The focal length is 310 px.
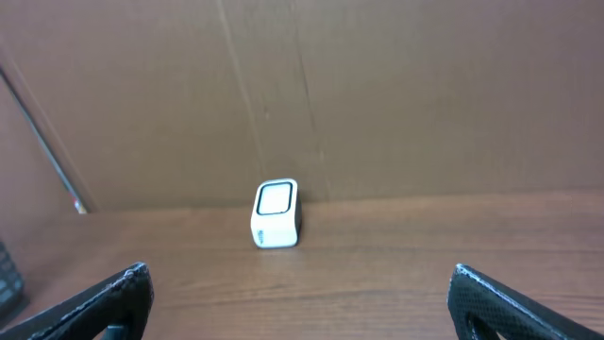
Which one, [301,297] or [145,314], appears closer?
[145,314]

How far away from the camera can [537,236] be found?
1.603ft

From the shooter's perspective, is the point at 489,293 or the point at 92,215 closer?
the point at 489,293

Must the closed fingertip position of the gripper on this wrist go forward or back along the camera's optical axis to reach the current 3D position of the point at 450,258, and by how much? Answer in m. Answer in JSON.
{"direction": "forward", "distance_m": 0.393}

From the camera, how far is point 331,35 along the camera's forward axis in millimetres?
564

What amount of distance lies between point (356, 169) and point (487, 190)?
0.266m

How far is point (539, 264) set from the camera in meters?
0.442

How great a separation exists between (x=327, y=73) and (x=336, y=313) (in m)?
0.425

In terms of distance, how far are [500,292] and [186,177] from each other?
821 mm

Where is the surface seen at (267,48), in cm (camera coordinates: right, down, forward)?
(-6.3, -23.8, 60.7)

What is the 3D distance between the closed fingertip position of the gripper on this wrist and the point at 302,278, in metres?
0.451

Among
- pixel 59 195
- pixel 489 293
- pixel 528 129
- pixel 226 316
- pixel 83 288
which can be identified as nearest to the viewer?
pixel 489 293

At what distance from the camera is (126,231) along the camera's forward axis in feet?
2.622

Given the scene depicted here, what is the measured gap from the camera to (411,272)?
18.89 inches

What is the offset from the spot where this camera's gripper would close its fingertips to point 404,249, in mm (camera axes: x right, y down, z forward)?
(182, 105, 432)

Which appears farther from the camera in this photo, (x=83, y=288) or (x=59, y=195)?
(x=59, y=195)

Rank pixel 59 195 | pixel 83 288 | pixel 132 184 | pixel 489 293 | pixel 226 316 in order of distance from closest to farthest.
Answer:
pixel 489 293
pixel 226 316
pixel 83 288
pixel 132 184
pixel 59 195

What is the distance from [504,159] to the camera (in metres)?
0.582

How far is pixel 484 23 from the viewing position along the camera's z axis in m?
0.495

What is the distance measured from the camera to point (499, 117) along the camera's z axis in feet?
1.810

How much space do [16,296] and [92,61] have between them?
0.527 metres

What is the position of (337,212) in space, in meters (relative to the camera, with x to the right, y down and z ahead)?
(0.084, 0.095, 0.673)

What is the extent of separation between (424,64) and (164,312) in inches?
24.69

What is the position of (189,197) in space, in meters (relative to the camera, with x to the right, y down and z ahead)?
(-0.304, 0.081, 0.846)

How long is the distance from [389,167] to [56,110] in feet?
2.937

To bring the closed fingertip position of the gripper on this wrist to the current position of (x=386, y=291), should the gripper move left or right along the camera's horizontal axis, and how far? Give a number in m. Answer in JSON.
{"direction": "right", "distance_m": 0.132}

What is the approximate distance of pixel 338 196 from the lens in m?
0.717
